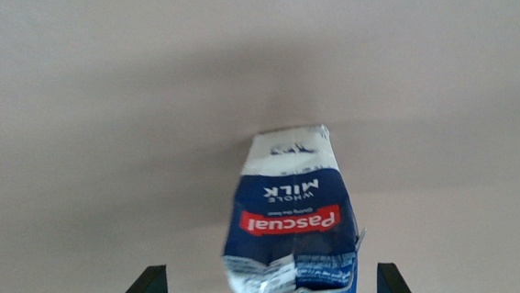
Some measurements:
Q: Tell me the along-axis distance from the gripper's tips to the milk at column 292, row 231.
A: 10 mm
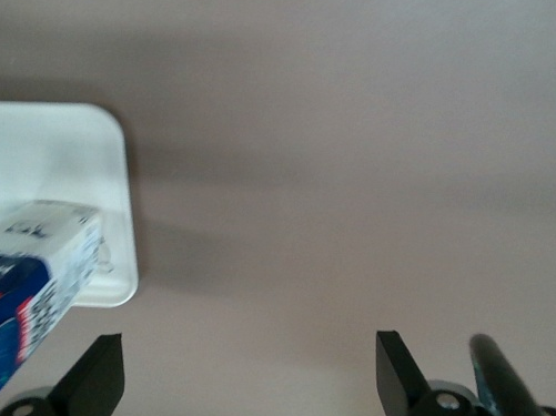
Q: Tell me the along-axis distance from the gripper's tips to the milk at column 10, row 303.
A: 119 mm
